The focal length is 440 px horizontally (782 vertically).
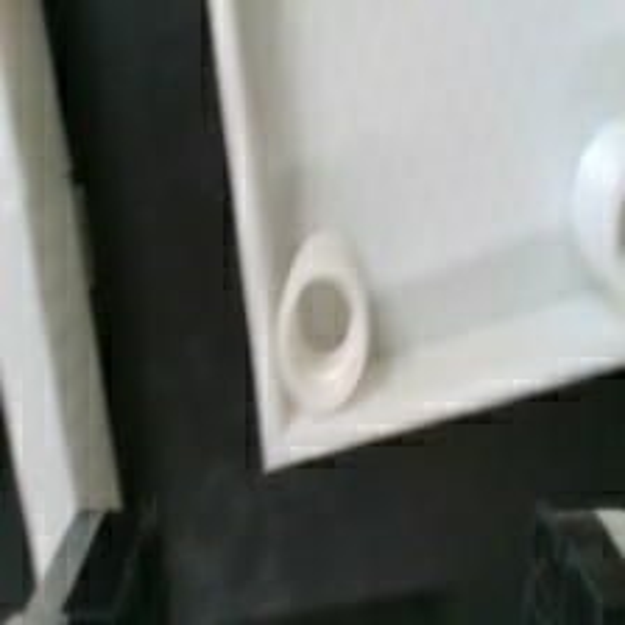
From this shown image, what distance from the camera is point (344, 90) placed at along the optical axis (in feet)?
0.554

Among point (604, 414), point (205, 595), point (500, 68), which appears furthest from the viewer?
point (205, 595)

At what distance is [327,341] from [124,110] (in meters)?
0.096

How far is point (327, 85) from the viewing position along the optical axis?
0.553ft

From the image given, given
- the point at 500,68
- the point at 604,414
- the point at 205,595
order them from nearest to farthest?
the point at 500,68 < the point at 604,414 < the point at 205,595

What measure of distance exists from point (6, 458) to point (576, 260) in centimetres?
25.3

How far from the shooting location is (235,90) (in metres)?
0.147

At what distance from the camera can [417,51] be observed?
0.166m

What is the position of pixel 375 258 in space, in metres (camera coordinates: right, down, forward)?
(0.024, -0.011, 0.179)

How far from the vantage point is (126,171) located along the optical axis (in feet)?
0.585

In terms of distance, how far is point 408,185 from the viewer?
0.174 m

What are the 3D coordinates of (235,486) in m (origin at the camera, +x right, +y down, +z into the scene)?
(-0.037, 0.046, 0.201)

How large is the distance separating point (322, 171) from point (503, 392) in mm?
82

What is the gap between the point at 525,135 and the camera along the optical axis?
17.0 cm

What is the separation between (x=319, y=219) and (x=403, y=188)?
34mm

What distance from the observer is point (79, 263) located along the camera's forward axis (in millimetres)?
183

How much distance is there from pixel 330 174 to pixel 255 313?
4.5 cm

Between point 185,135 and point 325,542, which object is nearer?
point 185,135

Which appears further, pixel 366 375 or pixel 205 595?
pixel 205 595

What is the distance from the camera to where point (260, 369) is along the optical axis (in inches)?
6.29

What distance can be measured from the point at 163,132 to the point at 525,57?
0.459 feet

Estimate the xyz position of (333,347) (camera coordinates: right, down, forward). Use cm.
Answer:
(0.7, 0.9, 18.3)

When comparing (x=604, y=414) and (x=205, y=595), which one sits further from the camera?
(x=205, y=595)
